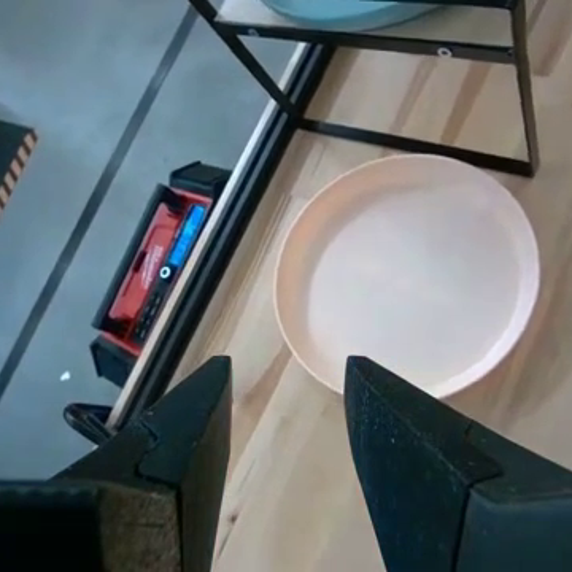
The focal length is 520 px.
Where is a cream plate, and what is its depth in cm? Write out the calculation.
Position in the image: (412, 272)
Endpoints: (274, 269), (539, 281)
Size in pixels = √((539 − 274)² + (281 − 269)²) = 265 px
True size ≈ 18.7 cm
Depth = focal length × true size / size in pixels = 520 × 18.7 / 265 = 36.7 cm
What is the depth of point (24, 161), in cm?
226.4
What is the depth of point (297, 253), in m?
0.42
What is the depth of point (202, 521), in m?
0.07
